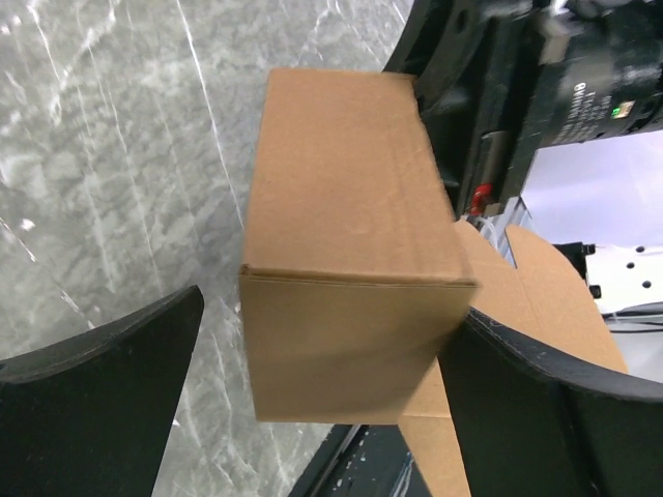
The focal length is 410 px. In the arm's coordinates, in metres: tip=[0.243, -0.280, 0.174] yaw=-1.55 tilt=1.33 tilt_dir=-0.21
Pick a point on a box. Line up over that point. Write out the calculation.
Box: pixel (357, 285)
Where the gripper would land: (314, 299)
Offset right in the image: about -0.023 m, after correcting for the viewing angle (in raw pixels, the point is right of the landing spot)
Offset up in the image: about -0.009 m, after correcting for the viewing angle (in raw pixels, the point is above the landing spot)
Image right, in the arm's axes = (cos(yaw), sin(yaw)) = (cos(-1.55), sin(-1.55)) = (0.021, -1.000)
Image up, in the arm's axes = (-sin(yaw), cos(yaw)) = (1.000, 0.021)
Move = offset right * image right + offset up * image up = -0.023 * (0.021, -1.000) + (-0.009) * (1.000, 0.021) = (-0.009, 0.023) m
Goal = tip + move = (0.243, -0.280) + (-0.009, 0.023) = (0.234, -0.257) m
Distance to move = sqrt((-0.009)^2 + 0.023^2) = 0.025 m
Lined up before moving (within 0.02 m)? 0.025 >= 0.02, so no
